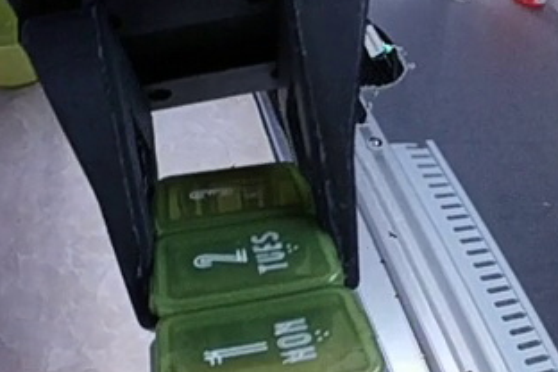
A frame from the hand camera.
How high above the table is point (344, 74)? 8 in
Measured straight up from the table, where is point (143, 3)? 8 in
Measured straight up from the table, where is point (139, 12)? 8 in
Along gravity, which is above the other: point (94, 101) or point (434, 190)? Point (94, 101)
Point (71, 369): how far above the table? 0 in
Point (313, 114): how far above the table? 8 in
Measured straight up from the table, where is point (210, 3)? 8 in
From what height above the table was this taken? 11 in
